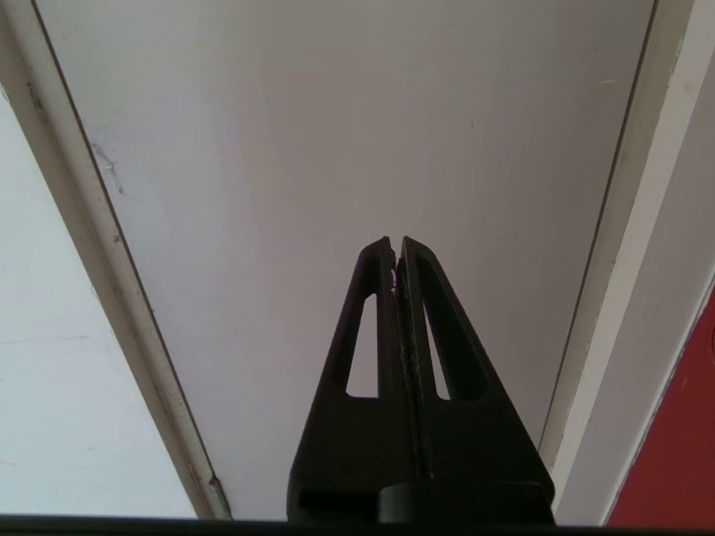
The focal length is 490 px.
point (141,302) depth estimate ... 588 millimetres
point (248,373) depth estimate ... 660 millimetres
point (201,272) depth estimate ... 565 millimetres
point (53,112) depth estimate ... 461 millimetres
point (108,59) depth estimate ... 435 millimetres
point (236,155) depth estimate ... 490 millimetres
